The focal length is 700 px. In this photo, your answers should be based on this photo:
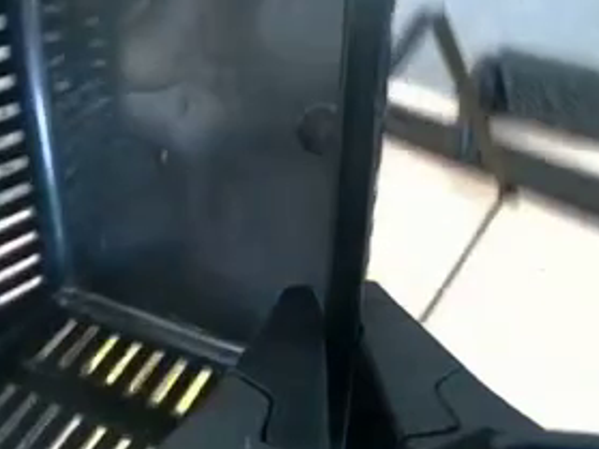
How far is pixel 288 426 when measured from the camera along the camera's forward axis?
6.3cm

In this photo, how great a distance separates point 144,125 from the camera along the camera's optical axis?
0.155 meters

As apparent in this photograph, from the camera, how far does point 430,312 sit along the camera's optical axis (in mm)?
367

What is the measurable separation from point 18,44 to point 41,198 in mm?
38

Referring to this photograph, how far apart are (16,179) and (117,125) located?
2.9cm

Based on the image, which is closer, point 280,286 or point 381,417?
point 381,417

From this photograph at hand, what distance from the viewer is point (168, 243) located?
0.538 feet

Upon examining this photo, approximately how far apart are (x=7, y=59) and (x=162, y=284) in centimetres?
6.5

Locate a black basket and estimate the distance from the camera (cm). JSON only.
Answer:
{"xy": [89, 110], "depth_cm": 15.8}

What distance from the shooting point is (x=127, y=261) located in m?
0.171

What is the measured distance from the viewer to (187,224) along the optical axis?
0.160 m

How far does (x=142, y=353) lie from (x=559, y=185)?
304mm

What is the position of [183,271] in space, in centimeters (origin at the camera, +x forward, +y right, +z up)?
(16.5, -2.8, -1.1)

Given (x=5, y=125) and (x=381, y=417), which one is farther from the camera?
(x=5, y=125)

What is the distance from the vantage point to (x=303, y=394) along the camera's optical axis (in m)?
0.069

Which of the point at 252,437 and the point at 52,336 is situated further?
the point at 52,336

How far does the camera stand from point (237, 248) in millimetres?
157

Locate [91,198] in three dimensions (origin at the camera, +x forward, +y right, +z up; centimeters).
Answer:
(16.8, -5.2, 0.6)
